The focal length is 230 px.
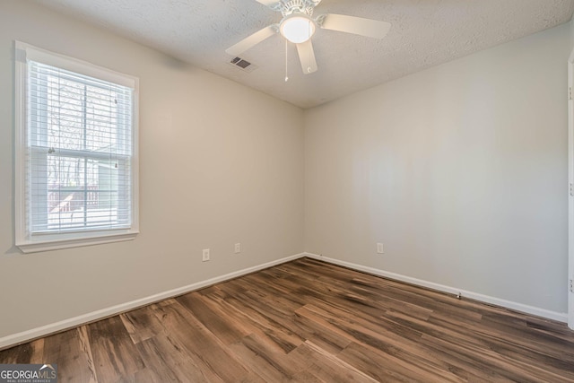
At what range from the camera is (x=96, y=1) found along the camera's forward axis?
1.71 meters

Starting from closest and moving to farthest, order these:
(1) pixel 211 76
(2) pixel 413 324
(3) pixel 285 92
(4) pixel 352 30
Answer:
(4) pixel 352 30
(2) pixel 413 324
(1) pixel 211 76
(3) pixel 285 92

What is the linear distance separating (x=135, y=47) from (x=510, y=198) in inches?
151

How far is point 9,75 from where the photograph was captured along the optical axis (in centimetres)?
164

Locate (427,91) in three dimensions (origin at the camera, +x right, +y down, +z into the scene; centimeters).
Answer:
(162, -116, 267)

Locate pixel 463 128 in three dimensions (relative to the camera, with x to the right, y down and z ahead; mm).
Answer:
(1858, -662, 2439)

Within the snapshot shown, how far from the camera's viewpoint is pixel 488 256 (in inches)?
90.1

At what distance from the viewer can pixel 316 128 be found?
3.80 metres

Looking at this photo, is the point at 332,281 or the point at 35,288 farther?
the point at 332,281

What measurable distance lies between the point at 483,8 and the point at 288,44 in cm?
155

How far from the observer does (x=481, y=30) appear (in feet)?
6.62

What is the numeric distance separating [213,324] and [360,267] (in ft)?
6.88

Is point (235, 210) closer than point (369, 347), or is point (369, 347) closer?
point (369, 347)

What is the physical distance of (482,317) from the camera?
2.02 meters

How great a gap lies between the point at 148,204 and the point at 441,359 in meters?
2.70

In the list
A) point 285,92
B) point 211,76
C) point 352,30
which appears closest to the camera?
point 352,30

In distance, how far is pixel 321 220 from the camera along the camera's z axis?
373 centimetres

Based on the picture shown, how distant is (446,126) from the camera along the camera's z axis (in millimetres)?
2547

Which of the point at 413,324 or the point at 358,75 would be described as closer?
the point at 413,324

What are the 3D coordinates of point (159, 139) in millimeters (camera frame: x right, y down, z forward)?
(-1301, -530, 2355)

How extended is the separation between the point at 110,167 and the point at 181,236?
37.0 inches

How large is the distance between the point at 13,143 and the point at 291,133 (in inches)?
117

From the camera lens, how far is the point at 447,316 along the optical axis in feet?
6.72
